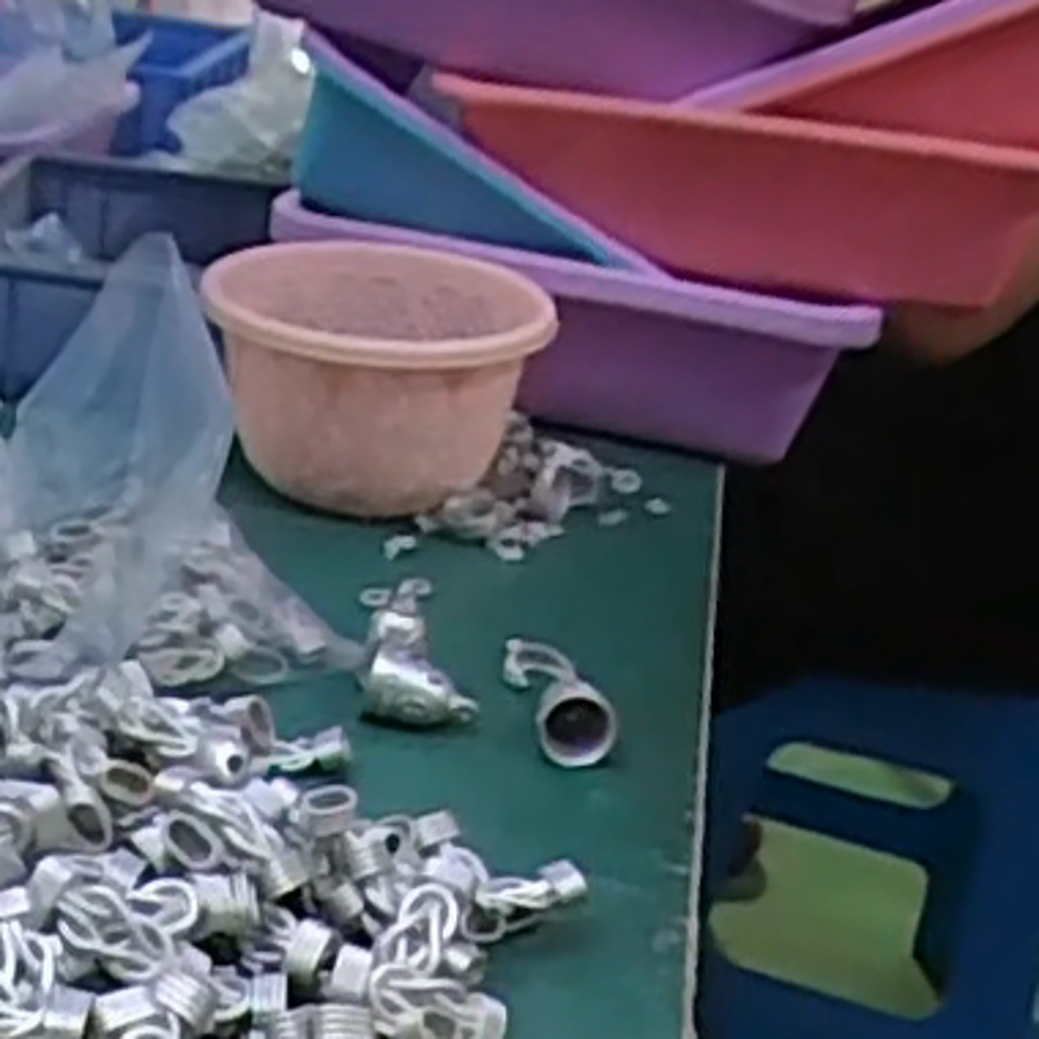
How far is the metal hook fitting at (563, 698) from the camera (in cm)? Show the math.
Edges: (520, 637), (588, 768)
Actual span ≈ 5.0 cm
Span in the image = √((588 − 520)² + (768 − 637)²) = 148 px
Focal length ≈ 1630 px
Depth = focal length × actual span ÷ span in the image = 1630 × 5.0 ÷ 148 = 55.1 cm
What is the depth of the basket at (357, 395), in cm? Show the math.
Edges: (205, 312), (557, 312)
Actual span ≈ 15.1 cm
Span in the image = 557 − 205 = 352 px
Depth = focal length × actual span ÷ span in the image = 1630 × 15.1 ÷ 352 = 69.9 cm
